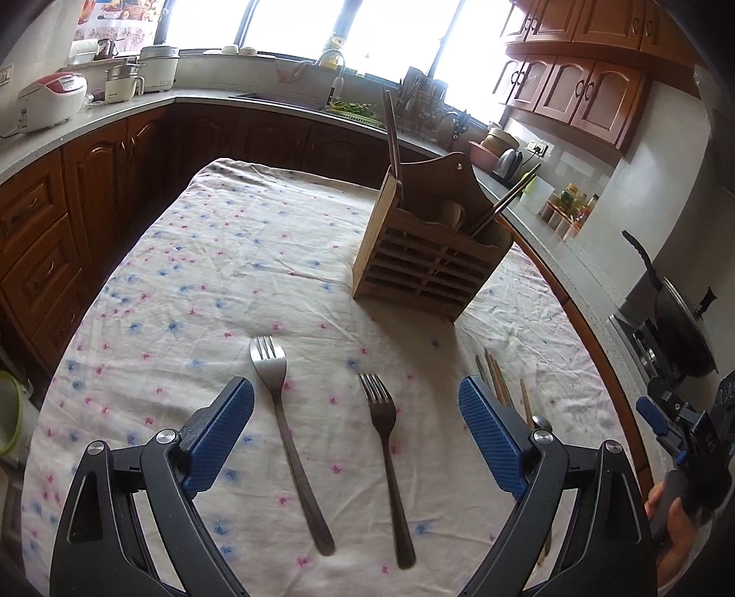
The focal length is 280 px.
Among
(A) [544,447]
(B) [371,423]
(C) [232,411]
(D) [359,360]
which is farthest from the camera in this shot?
(D) [359,360]

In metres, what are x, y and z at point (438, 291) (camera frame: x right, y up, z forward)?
(0.100, 0.012, 0.323)

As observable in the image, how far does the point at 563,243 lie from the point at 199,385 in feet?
3.927

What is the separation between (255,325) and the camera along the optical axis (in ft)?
0.833

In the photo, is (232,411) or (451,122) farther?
(451,122)

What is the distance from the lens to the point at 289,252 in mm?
349

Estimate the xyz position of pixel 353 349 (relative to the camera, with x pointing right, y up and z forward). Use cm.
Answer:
(0.0, -4.7, 27.3)

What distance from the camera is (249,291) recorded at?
28.1cm

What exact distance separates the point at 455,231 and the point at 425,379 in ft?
0.501

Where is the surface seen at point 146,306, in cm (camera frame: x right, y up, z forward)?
(-19.9, -0.5, 22.1)

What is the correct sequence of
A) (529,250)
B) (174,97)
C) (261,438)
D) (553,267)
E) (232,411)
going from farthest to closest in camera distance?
(174,97) → (529,250) → (553,267) → (261,438) → (232,411)

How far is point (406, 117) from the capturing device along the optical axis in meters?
1.392

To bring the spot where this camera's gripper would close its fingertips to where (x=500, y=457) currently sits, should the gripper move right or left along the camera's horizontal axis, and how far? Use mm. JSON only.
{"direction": "right", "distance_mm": 47}

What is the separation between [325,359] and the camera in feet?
0.830

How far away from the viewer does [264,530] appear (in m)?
0.134

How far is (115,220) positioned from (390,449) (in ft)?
4.217

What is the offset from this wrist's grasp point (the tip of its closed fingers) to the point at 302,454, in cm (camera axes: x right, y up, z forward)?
(-3.7, -7.8, 5.4)

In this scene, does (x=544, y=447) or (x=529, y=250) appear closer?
(x=544, y=447)

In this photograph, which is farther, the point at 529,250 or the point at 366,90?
the point at 366,90

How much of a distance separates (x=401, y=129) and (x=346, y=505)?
5.738ft

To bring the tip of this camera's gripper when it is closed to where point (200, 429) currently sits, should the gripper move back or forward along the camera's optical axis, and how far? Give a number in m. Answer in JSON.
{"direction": "back", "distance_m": 0.057}

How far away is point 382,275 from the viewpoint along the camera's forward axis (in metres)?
0.308

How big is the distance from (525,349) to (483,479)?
23.4 cm

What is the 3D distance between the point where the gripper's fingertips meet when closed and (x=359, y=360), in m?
0.137

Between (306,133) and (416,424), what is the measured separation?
1.271m

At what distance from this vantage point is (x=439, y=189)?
0.982 ft

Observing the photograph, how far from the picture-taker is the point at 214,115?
0.995m
